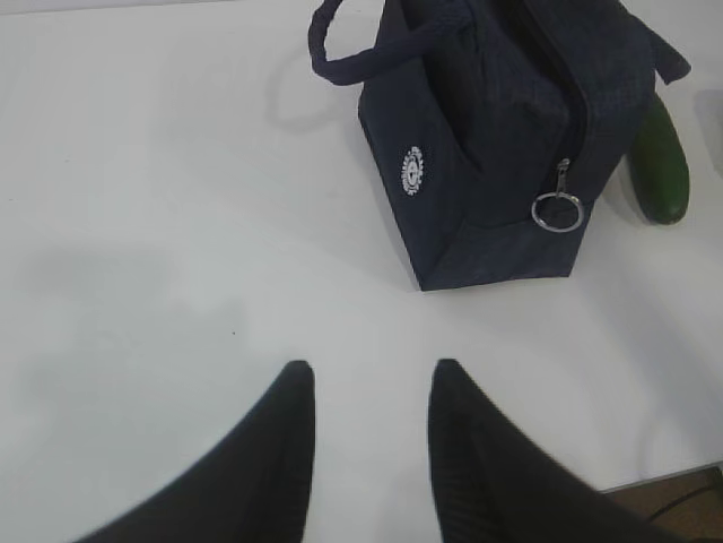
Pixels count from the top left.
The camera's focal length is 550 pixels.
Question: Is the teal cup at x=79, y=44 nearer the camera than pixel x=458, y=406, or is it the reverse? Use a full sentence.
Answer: I can't find the teal cup in this picture.

